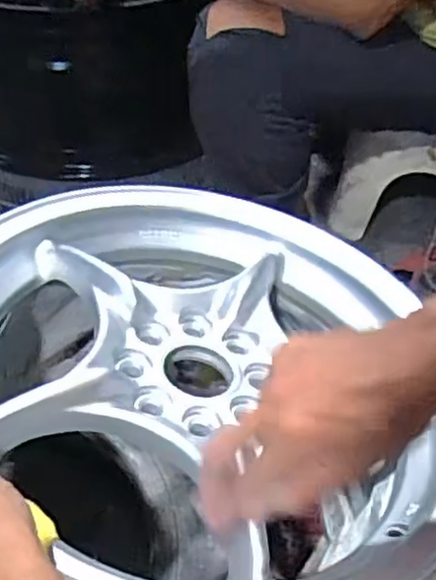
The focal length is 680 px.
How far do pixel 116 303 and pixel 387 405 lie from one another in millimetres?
240

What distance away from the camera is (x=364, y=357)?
375 millimetres

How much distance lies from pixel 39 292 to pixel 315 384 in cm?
29.3

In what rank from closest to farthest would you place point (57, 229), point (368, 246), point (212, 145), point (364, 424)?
point (364, 424) < point (57, 229) < point (212, 145) < point (368, 246)

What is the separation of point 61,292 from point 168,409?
162 mm

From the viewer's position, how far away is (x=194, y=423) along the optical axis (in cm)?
47.9

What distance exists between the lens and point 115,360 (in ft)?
1.642

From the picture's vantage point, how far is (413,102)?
0.809 m

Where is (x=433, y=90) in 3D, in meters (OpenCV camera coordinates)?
(0.242, -0.224, 0.797)

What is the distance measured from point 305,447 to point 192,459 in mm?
105

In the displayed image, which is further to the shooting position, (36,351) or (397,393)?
(36,351)

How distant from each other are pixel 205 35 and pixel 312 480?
1.630ft

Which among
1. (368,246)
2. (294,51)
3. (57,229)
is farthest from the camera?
(368,246)

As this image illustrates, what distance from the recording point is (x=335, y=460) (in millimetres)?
365

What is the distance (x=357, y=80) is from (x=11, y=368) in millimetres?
474

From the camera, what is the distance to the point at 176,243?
2.093 feet

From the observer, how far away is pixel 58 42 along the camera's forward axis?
854 millimetres

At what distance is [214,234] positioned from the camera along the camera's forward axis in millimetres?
643

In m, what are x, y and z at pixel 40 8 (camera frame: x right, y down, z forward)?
(-0.210, -0.332, 0.814)

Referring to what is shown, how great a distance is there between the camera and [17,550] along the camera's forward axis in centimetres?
30.0

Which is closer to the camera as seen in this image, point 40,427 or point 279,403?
point 279,403

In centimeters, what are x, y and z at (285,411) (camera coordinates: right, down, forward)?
(3.6, 6.5, 35.9)
